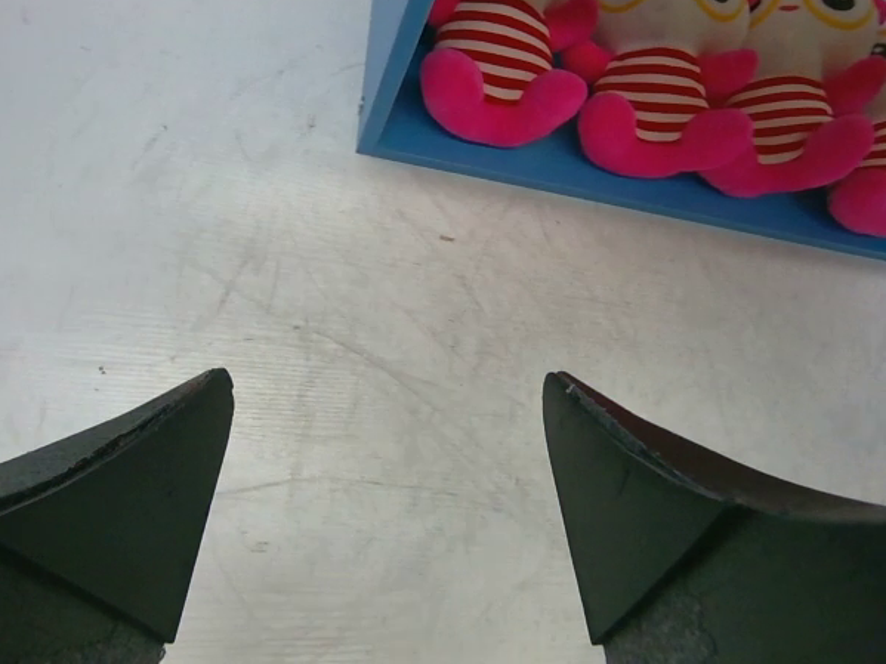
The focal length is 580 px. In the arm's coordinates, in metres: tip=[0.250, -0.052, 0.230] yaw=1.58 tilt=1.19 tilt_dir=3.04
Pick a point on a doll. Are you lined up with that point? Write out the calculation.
Doll: pixel (664, 53)
Where the gripper would land if it went straight down: (308, 443)
Gap right in the picture ~ 0.217 m
Gap up in the picture ~ 0.262 m
Picture right, in the arm's axes = (cos(yaw), sin(yaw)) = (cos(1.58), sin(1.58)) = (-0.009, 1.000)
Picture up, in the arm's axes = (-sin(yaw), cos(yaw)) = (-1.000, -0.009)
Move = gap right * picture right + gap up * picture up = 0.217 * (-0.009, 1.000) + 0.262 * (-1.000, -0.009) = (-0.264, 0.215) m
Goal = tip + move = (0.250, -0.052) + (-0.264, 0.215) = (-0.014, 0.163) m
Length of the move = sqrt((-0.264)**2 + 0.215**2) = 0.340 m
Lined up (within 0.02 m)? 0.340 >= 0.02, so no
